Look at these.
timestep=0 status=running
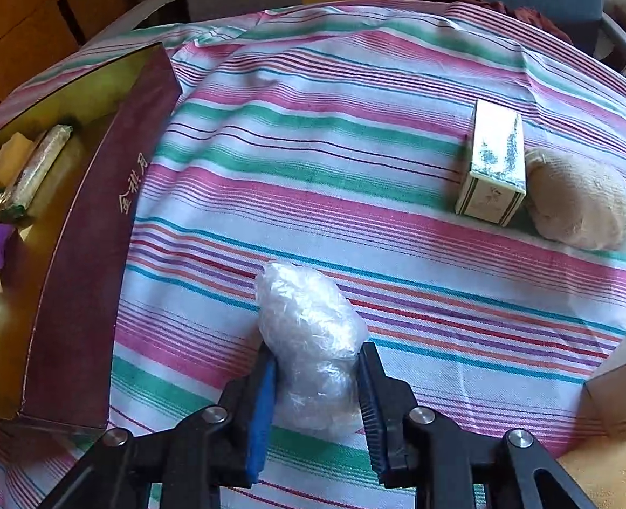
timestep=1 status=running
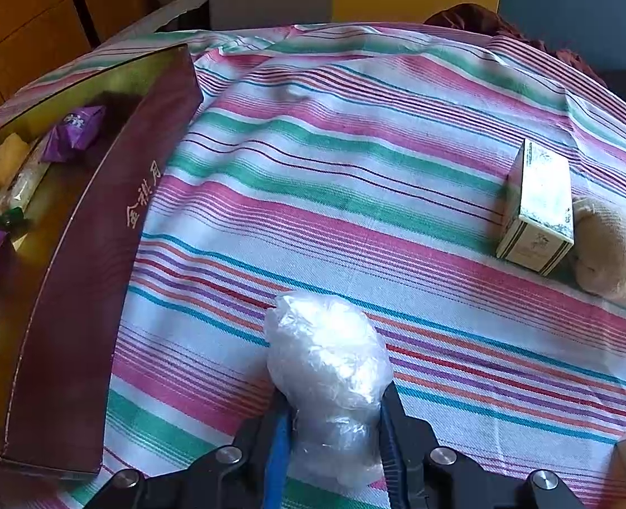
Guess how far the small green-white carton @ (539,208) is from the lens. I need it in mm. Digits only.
133
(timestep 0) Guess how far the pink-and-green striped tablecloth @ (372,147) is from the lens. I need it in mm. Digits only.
191
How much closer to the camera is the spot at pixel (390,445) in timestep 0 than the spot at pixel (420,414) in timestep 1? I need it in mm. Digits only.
46
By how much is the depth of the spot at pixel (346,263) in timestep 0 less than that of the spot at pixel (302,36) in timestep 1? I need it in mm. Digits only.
131
